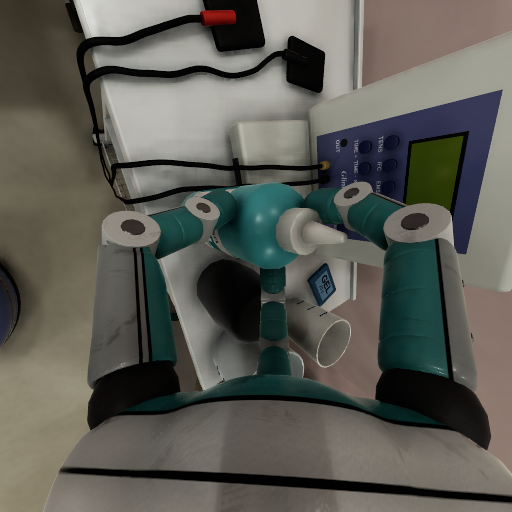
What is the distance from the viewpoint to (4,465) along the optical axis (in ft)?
3.082

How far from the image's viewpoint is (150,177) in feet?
0.697

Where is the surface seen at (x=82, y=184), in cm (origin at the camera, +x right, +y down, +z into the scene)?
(-68.9, -28.4, 86.5)

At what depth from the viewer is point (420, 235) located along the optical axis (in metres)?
0.065

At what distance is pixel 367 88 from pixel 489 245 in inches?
6.92

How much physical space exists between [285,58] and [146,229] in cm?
28.6

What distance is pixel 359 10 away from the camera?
0.292 m

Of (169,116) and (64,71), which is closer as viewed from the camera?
(169,116)

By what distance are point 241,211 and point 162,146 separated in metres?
0.152

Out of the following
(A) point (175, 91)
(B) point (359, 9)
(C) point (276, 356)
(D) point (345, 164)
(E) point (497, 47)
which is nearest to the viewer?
(C) point (276, 356)

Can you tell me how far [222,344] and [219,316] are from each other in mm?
93

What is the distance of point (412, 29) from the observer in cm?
33.8

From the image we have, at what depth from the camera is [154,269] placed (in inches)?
2.67

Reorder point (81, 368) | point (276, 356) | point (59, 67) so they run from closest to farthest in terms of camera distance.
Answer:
point (276, 356) → point (59, 67) → point (81, 368)

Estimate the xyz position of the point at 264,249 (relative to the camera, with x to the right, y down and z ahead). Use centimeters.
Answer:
(0.5, -0.3, 11.7)

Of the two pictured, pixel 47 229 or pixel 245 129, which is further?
pixel 47 229

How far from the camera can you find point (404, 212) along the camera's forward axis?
73 millimetres

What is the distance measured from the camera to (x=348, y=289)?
45.3 cm

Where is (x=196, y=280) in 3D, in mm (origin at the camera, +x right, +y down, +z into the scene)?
(-72, 30, 264)

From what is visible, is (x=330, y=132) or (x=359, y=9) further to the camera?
(x=359, y=9)

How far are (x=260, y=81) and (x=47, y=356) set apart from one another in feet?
4.242

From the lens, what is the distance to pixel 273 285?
0.145 metres

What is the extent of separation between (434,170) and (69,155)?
111.4 cm
